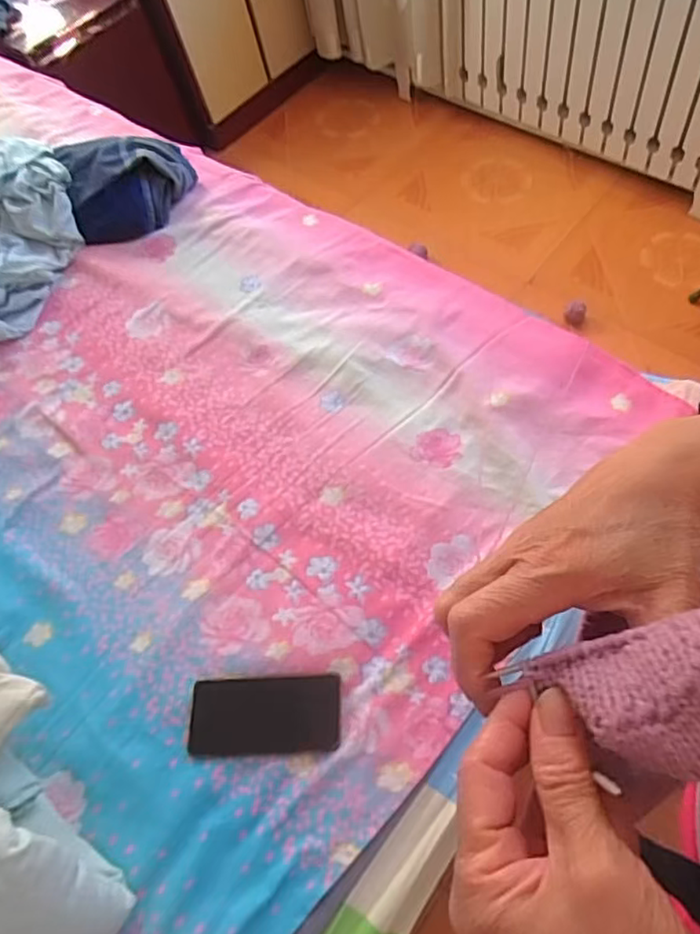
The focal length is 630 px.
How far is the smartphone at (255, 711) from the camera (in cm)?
68.3
